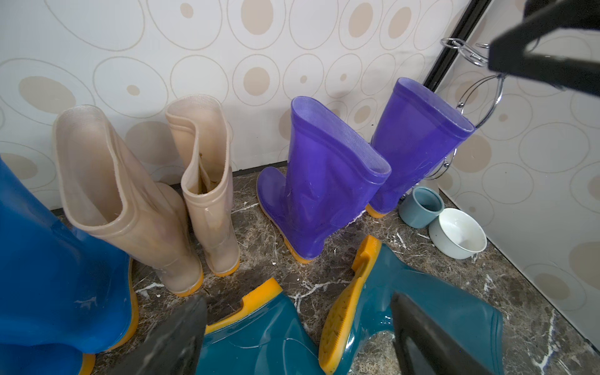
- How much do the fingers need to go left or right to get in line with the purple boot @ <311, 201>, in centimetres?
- Measured sideways from the fingers, the position of the purple boot @ <311, 201> is 2.1 centimetres right.
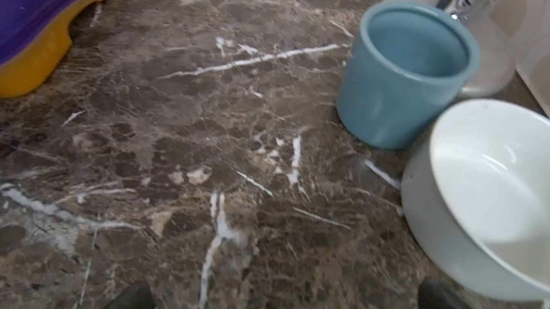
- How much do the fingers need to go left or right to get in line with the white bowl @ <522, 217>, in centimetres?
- Measured sideways from the fingers, the position of the white bowl @ <522, 217> is 16.0 centimetres right.
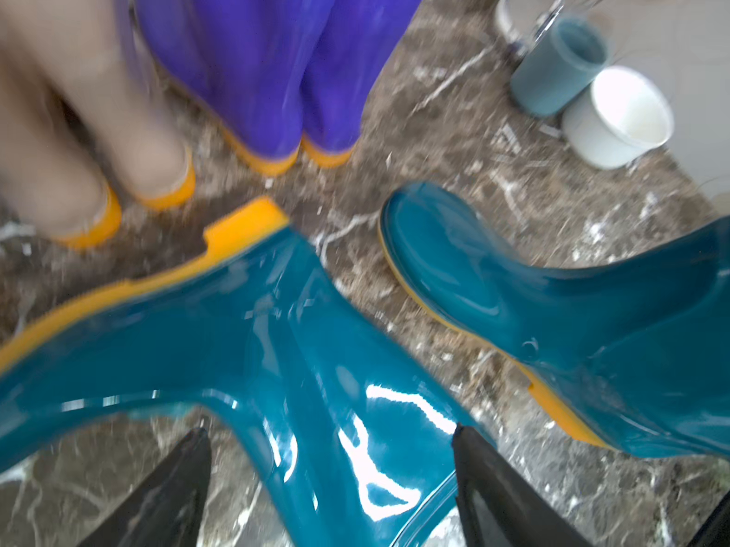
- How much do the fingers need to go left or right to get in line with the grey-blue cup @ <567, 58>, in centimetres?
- Measured sideways from the fingers, the position of the grey-blue cup @ <567, 58> is 26.3 centimetres right.
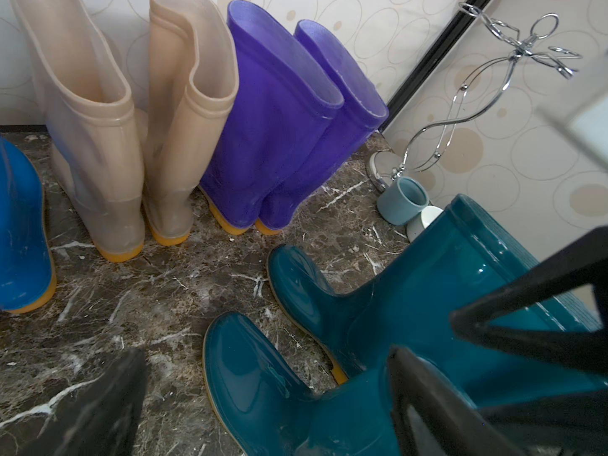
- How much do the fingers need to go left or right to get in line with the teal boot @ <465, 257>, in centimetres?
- Measured sideways from the fingers, the position of the teal boot @ <465, 257> is 17.7 centimetres right.
